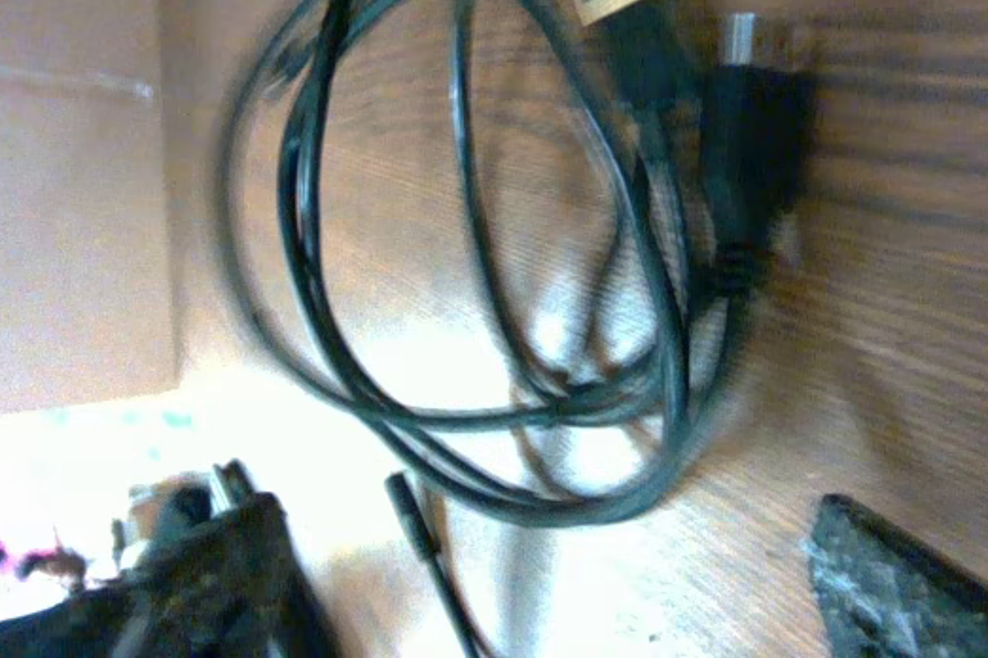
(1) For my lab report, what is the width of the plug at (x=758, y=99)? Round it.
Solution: Close to 0.02 m.
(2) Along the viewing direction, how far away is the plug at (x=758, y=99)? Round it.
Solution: The depth is 0.11 m.
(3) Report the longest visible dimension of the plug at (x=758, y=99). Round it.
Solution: 0.06 m or so.
